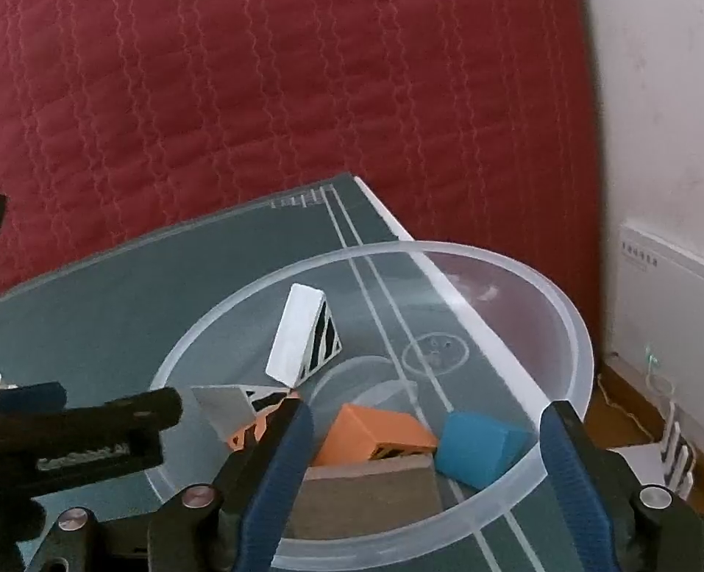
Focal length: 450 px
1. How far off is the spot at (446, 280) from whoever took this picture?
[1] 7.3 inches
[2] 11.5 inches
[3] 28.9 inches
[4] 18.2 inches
2
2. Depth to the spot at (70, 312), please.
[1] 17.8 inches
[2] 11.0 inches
1
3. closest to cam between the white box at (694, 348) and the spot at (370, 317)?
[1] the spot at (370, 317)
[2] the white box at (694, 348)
1
